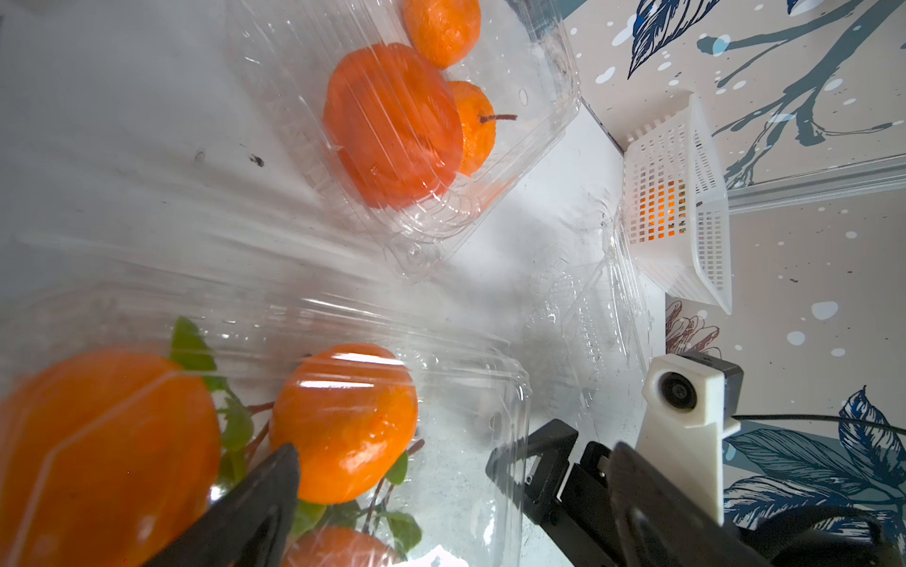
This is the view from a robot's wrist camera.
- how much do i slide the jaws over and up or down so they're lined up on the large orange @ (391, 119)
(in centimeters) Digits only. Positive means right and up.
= [-2.8, 8.2]
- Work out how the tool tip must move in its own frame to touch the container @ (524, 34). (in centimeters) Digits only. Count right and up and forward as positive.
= [8.1, 15.4, 36.6]
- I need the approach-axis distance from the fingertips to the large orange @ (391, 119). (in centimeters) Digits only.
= 10.1
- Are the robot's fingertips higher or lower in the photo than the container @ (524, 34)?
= lower
